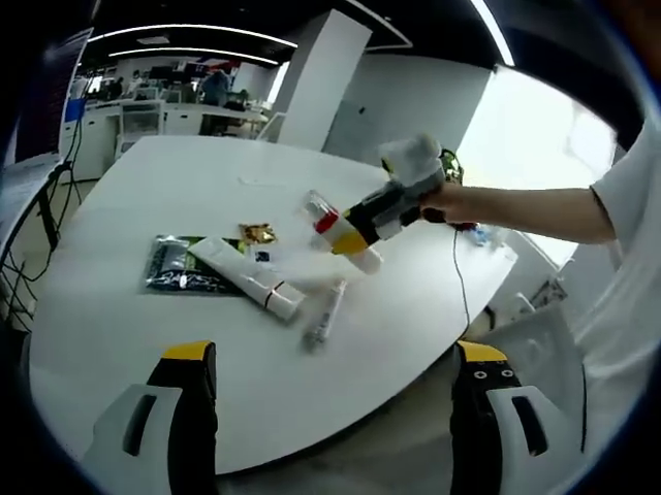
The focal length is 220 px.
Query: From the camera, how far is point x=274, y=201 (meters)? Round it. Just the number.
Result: 0.52
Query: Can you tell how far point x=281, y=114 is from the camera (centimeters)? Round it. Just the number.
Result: 166
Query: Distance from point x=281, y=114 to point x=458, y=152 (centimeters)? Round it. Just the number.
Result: 198
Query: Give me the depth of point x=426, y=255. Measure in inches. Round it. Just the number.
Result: 23
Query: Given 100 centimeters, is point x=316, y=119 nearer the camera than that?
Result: no
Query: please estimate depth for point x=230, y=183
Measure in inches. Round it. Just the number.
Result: 21
